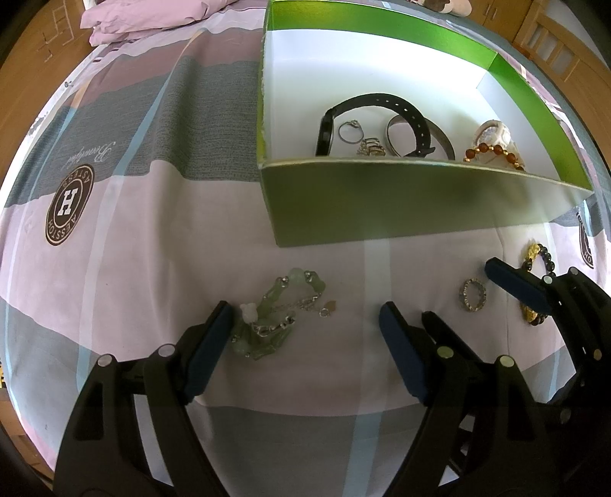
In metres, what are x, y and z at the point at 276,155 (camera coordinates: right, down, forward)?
(-0.019, -0.056, 0.142)

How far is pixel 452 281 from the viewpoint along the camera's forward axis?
12.0 centimetres

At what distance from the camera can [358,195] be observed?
0.077 metres

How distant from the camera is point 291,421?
9.4 centimetres

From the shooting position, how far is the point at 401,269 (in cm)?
12.2

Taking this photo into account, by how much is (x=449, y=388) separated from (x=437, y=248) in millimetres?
92

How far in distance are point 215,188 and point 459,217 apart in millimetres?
141

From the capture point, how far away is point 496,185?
0.072 meters

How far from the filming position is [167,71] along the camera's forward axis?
18.2 centimetres

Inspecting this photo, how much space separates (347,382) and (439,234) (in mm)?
102

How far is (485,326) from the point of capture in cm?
11.2

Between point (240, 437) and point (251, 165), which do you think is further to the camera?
point (251, 165)

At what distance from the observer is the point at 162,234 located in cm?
11.0

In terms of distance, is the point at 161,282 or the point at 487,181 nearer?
the point at 487,181

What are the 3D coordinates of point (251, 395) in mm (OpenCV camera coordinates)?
(-27, 76, 98)

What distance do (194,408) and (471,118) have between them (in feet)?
1.069

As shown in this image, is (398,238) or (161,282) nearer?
(161,282)
